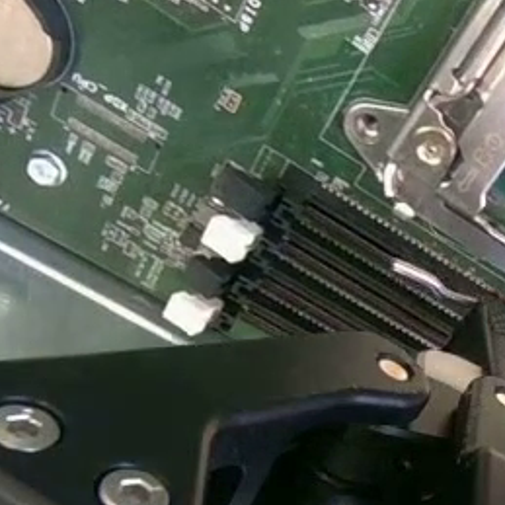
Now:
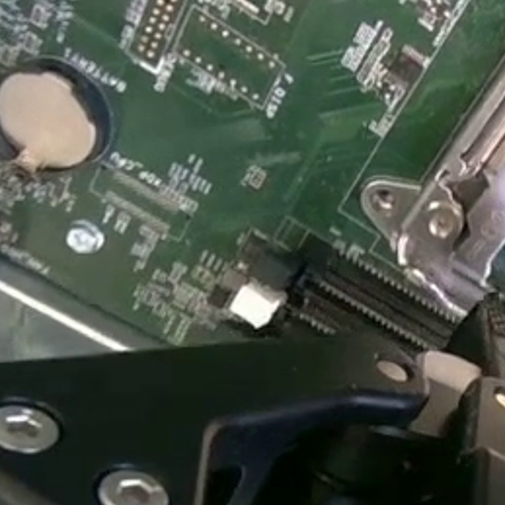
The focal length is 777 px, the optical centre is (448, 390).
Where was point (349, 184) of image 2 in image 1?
[332, 108]
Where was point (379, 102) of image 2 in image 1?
[363, 13]
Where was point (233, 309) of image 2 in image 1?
[205, 241]
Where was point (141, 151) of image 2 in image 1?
[104, 71]
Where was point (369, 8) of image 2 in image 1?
out of view
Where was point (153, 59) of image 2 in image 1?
out of view
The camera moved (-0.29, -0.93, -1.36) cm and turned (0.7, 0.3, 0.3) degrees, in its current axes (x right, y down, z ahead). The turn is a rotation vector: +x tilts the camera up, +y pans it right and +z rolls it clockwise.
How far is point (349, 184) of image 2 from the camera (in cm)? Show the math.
Match in image 1: (332, 108)
Lens distortion: small
Without the rotation = (332, 108) rotated by (-0.7, -0.3, -0.3) degrees = (327, 119)
Shift in y = 119 − 184 = -65 px
Pixels from centre = 119 − 390 = -271 px
Depth = (focal length × move down − pixels from centre × move ahead) / shift = (777 × (-0.93) − (-271) × (-1.36)) / (-65) = (-722.61 − 368.56) / (-65) = -1091.17 / (-65) = 16.8 cm
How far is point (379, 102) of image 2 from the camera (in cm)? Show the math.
Match in image 1: (363, 13)
Lens distortion: small
Without the rotation = (363, 13) rotated by (-0.7, -0.3, -0.3) degrees = (357, 25)
Shift in y = 25 − 102 = -77 px
Pixels from centre = 25 − 390 = -365 px
Depth = (focal length × move down − pixels from centre × move ahead) / shift = (777 × (-0.93) − (-365) × (-1.36)) / (-77) = (-722.61 − 496.4) / (-77) = -1219.01 / (-77) = 15.8 cm
